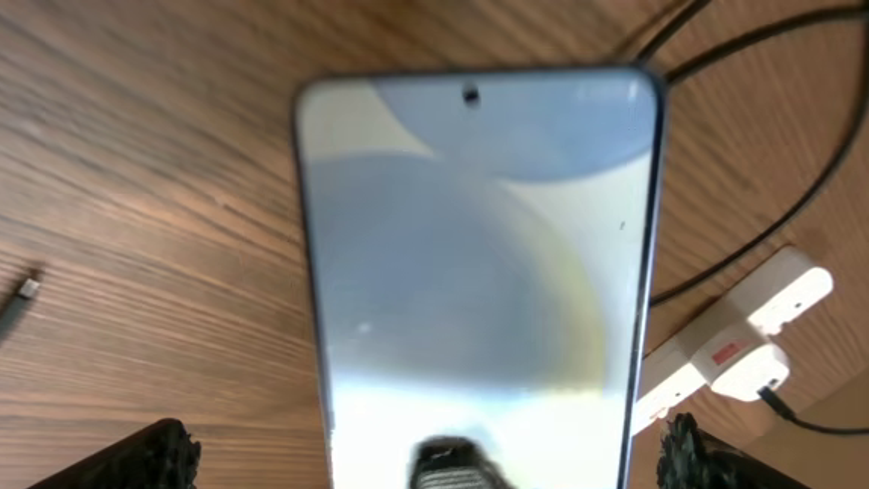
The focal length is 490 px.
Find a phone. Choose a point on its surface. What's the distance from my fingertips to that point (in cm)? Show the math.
Where the fingertips would meet: pixel (429, 447), depth: about 9.5 cm
Phone: pixel (479, 174), depth: about 9.7 cm
Forward = object depth - fingertip depth = 9.7 - 9.5 = 0.2 cm
Right of the fingertips: about 1.0 cm
Down from the fingertips: about -5.3 cm
Total distance = sqrt(forward^2 + right^2 + down^2) = sqrt(0.2^2 + 1.0^2 + (-5.3)^2) = 5.4 cm
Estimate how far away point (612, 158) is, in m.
0.094
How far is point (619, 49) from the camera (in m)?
0.198
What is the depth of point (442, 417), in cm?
11.7
